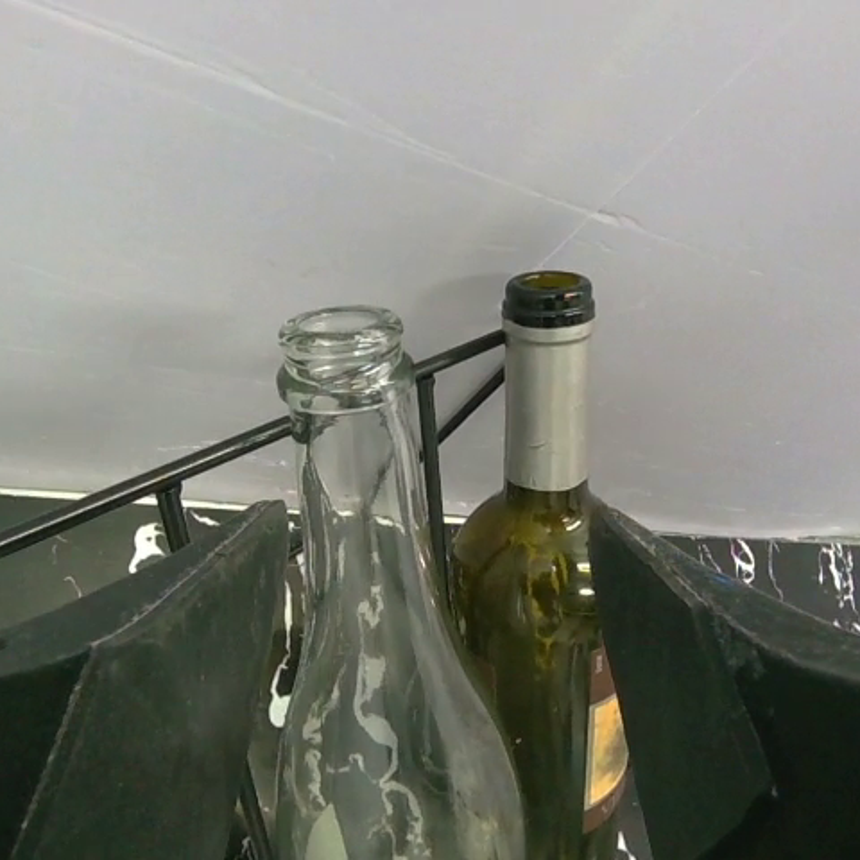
the black cap at (543,300) approach depth from the gripper tips (centimeters): 8.4
fingertip distance (the wine bottle at (524,586)) (centimeters): 10.1
left/right shift for the black cap at (543,300) (centimeters): right 3.1
